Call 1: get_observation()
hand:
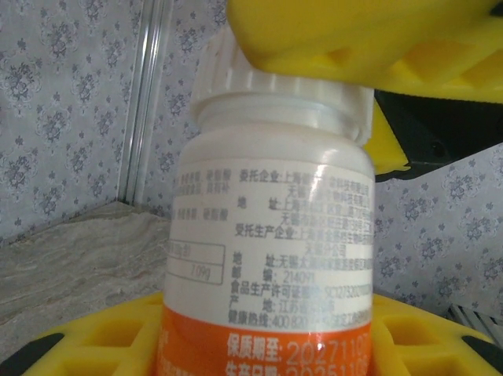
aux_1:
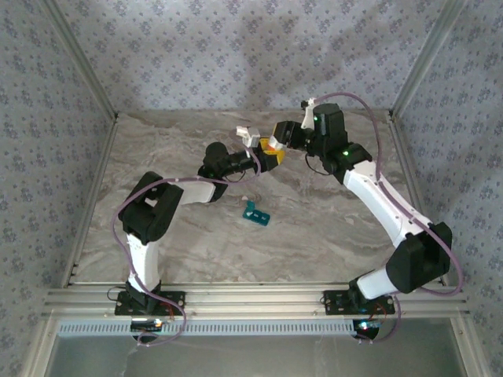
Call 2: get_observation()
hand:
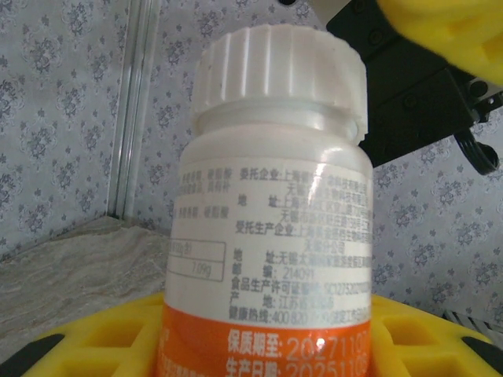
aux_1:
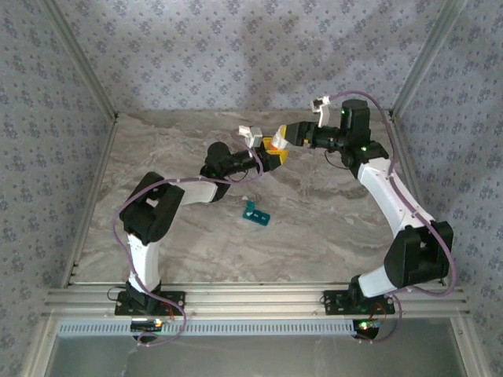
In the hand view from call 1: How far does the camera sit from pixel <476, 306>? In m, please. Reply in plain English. Pixel <476, 306> sits about 0.604m away.
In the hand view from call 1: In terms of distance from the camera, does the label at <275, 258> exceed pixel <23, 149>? Nope
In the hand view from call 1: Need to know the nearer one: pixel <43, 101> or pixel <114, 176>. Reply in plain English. The nearer one is pixel <43, 101>.
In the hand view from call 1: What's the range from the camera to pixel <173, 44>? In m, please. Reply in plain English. It's roughly 0.627m from the lens.
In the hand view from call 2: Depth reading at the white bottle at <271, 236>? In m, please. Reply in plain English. Approximately 0.052m.
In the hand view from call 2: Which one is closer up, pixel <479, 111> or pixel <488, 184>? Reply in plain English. Should be pixel <479, 111>.
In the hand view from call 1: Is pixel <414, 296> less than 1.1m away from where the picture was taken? Yep
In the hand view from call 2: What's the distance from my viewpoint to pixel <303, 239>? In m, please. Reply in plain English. I'd estimate 0.053m.
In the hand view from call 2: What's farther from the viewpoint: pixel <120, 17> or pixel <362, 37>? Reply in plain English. Pixel <120, 17>, by depth.
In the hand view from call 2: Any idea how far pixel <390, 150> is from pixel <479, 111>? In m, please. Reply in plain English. 0.036m or so.
